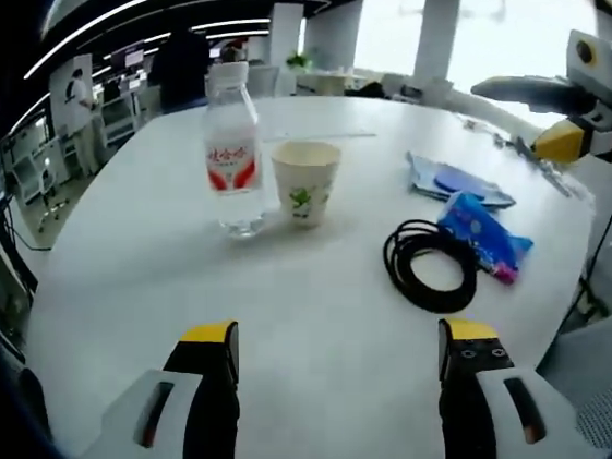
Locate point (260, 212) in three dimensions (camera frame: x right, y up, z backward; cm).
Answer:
(-4.9, 1.8, -24.4)

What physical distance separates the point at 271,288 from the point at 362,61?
4.45 m

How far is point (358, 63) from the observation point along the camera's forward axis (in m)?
3.37

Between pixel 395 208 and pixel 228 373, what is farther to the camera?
pixel 395 208

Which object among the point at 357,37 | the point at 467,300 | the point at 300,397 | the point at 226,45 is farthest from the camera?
the point at 226,45

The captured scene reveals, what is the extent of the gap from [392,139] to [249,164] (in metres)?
0.47

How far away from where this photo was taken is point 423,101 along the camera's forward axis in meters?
1.89

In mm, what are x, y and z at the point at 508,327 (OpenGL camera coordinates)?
(204, -105, -152)

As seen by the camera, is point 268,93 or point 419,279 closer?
point 419,279

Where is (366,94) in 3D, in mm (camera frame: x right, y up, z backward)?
(662, 1575, -2295)

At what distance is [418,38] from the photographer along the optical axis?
2.06m

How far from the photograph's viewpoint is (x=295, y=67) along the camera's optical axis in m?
2.97

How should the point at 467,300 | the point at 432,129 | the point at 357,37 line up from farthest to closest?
the point at 357,37, the point at 432,129, the point at 467,300

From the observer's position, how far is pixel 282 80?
3.04 metres

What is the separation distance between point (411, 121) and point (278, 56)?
15.804 ft

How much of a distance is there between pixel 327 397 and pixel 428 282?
0.484ft

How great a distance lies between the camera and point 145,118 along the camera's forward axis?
1.70m

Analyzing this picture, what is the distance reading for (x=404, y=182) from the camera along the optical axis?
1.180ft

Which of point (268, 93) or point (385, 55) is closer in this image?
point (268, 93)

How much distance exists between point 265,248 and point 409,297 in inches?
5.99

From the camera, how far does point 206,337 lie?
8.9 cm

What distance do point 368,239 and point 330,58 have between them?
5234mm

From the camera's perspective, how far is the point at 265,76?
1815 mm
